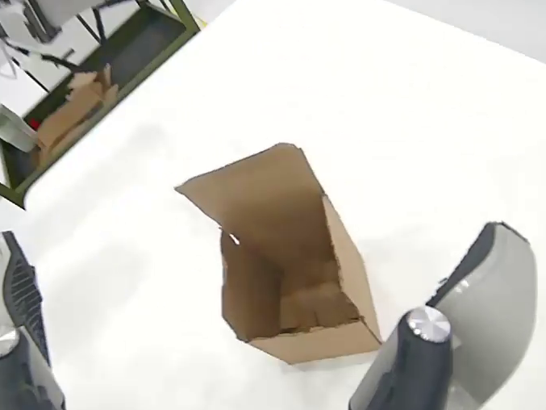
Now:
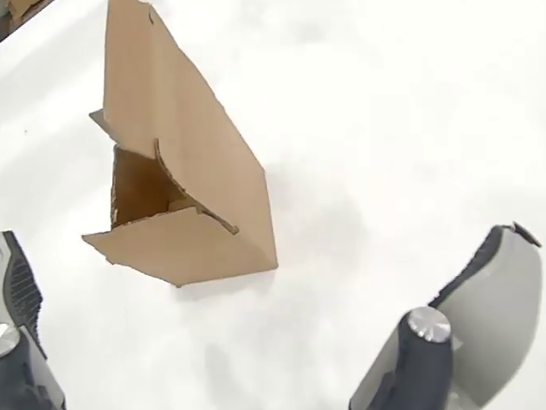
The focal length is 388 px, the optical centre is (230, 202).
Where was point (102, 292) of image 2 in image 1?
[145, 370]
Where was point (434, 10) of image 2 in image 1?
[365, 116]
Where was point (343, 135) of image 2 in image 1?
hidden
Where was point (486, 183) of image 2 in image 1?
[419, 239]
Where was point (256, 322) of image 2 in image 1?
[268, 374]
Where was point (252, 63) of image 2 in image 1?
hidden
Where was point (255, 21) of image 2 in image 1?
[237, 141]
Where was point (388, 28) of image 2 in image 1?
[334, 134]
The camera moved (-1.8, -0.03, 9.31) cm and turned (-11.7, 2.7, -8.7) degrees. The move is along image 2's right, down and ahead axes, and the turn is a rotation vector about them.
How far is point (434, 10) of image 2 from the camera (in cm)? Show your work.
Match in image 1: (365, 116)
Lens distortion: too large to triangulate
Depth by eye ≈ 29.4 cm
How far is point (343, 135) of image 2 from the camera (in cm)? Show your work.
Match in image 1: hidden, so can't triangulate
Depth by eye ≈ 28.4 cm
